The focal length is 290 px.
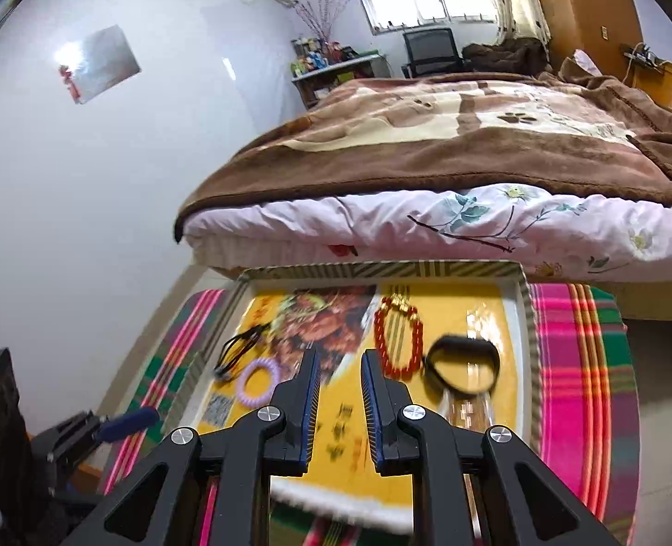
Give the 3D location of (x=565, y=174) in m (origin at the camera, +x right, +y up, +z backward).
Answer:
(0.488, 0.218, -0.434)

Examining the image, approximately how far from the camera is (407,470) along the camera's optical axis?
2.53 inches

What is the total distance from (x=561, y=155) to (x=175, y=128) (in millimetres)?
1690

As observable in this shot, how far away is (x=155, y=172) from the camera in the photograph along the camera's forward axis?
117.8 centimetres

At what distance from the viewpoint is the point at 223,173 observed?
30.80 inches

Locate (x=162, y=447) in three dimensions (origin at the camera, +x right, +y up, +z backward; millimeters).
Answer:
(-48, -47, -56)

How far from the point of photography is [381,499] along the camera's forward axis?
159 mm

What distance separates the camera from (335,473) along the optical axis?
0.184m

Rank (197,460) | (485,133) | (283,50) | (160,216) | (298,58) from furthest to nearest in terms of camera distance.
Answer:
(298,58), (283,50), (160,216), (485,133), (197,460)

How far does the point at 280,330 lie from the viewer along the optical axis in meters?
0.310

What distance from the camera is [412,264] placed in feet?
0.908

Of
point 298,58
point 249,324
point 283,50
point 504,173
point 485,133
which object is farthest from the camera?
point 298,58

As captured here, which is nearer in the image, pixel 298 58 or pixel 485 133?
pixel 485 133

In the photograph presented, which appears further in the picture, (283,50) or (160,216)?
(283,50)

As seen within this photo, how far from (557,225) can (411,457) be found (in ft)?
1.528

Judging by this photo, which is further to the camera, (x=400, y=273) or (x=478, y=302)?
(x=400, y=273)

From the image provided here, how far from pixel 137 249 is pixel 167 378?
1131mm

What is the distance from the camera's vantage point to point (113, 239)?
3.339ft

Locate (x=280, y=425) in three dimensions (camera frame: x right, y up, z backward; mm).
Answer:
(-16, -44, -73)

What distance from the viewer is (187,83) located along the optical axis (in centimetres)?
122.8

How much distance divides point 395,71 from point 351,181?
2.213 meters

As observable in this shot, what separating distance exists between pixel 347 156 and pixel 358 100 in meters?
0.477

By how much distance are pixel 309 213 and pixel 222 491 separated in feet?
1.882
